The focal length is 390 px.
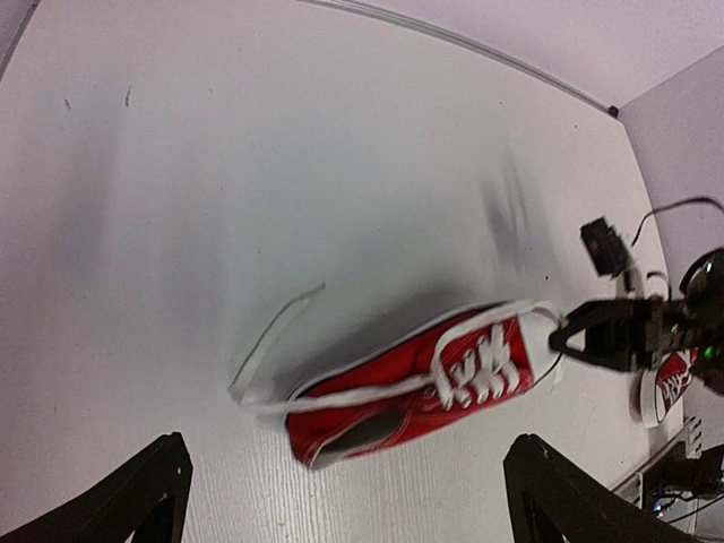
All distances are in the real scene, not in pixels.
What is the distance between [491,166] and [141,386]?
450 millimetres

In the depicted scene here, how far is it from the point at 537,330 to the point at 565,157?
1.241ft

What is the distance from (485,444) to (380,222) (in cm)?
25.5

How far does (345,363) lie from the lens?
321mm

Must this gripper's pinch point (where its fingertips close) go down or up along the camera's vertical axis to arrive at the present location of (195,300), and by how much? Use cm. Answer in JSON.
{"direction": "up", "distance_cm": 2.3}

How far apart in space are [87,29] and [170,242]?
10.81 inches

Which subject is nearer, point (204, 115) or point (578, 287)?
point (204, 115)

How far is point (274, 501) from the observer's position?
0.267 meters

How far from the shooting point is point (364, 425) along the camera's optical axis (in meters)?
0.260

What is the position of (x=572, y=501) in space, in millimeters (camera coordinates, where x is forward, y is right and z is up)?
(61, 46, -50)

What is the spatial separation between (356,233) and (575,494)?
30.9 cm

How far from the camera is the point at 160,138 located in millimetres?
305

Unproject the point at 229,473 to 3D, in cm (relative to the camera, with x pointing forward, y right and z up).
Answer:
(26.1, -9.6, -16.3)

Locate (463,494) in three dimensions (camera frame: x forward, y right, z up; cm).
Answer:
(33.1, 11.2, -23.3)

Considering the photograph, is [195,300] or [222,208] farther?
[222,208]

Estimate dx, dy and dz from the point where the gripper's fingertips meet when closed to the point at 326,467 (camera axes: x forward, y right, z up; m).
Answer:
(0.197, -0.022, -0.118)

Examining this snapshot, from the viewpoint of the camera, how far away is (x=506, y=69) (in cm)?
54.6

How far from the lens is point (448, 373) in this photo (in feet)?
0.917

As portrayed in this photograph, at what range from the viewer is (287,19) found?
0.397m

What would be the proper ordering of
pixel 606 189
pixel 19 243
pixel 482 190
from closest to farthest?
1. pixel 19 243
2. pixel 482 190
3. pixel 606 189

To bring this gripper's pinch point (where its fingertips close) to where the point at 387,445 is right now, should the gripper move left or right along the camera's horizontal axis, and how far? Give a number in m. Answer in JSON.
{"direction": "right", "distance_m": 0.026}

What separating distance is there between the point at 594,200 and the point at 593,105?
34.6cm

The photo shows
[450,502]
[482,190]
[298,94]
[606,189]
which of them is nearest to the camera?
[450,502]

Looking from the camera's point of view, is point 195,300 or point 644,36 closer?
point 195,300

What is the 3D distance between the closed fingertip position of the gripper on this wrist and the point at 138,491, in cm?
5.5

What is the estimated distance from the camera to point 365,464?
304mm

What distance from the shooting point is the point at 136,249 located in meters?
0.276
